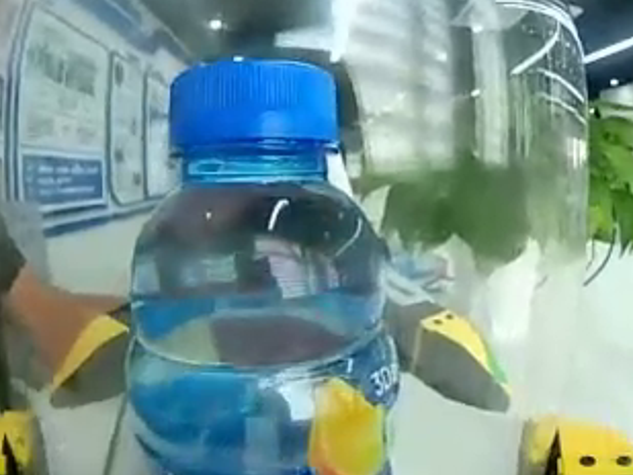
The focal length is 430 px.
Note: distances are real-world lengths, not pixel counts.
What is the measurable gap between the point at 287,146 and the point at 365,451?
0.218 ft

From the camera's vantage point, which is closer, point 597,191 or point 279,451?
point 279,451

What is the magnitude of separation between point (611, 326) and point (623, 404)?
229mm

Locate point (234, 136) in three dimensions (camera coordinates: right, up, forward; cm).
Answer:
(-1.6, 2.0, 8.3)

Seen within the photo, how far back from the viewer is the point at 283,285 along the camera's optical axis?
83mm

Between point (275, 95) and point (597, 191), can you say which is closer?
point (275, 95)

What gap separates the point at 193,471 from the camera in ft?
0.26

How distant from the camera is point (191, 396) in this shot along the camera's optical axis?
0.08 metres

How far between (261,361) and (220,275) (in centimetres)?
1.9

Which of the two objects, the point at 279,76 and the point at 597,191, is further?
the point at 597,191

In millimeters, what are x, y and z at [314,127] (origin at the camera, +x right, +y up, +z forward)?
(0, 23, 88)

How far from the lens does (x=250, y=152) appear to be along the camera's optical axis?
0.279ft

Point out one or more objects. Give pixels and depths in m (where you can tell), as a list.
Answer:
- clear glass dome cover [482,21]
- blue Mizone bottle [263,390]: 0.079 m
- green plant [625,175]: 0.336 m

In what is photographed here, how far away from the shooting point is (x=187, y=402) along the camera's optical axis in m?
0.08

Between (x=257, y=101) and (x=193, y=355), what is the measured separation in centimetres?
5.2

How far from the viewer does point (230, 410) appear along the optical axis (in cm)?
7.8

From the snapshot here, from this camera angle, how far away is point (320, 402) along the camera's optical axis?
0.08 m

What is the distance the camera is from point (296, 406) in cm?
7.9
